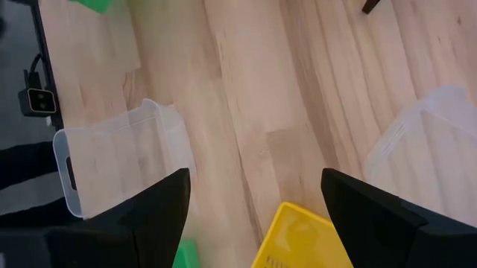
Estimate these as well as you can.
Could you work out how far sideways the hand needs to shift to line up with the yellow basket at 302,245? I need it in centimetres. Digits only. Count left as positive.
-8.7
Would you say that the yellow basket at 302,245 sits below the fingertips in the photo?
yes
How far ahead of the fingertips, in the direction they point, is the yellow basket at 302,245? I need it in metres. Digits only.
0.181
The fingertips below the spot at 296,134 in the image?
yes
